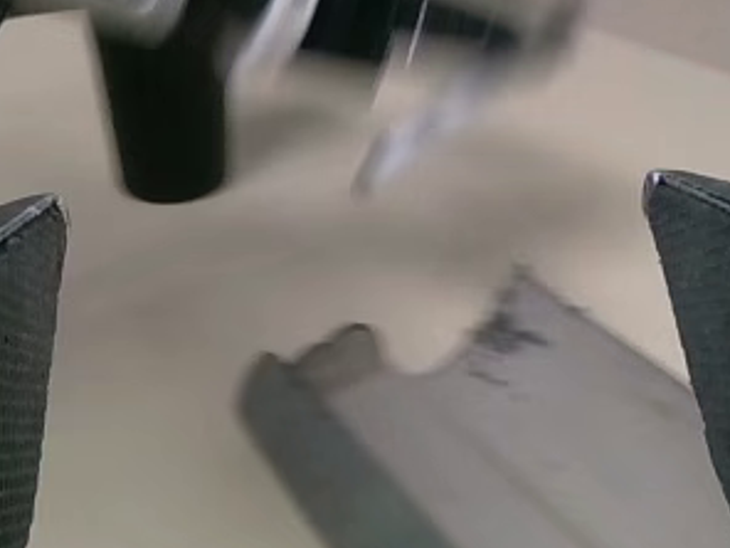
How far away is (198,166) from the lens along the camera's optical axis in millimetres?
467

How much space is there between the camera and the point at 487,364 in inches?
14.60

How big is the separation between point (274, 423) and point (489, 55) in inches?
5.45

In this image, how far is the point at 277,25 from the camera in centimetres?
28.7

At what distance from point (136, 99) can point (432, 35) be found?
18.8 cm

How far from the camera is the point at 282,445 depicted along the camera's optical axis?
1.054 feet

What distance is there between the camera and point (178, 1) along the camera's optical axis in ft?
0.91

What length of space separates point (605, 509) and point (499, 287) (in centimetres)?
12.4

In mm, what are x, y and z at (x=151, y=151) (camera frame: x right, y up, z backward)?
(-103, 59, -462)

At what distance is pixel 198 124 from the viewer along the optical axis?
1.491 feet

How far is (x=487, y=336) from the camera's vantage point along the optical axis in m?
0.38

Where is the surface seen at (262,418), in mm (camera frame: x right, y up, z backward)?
(-34, -47, -330)

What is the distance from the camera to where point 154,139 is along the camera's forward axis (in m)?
0.46

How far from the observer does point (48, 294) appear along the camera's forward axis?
9.3 cm

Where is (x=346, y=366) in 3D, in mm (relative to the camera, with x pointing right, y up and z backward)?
(-7, -32, -360)
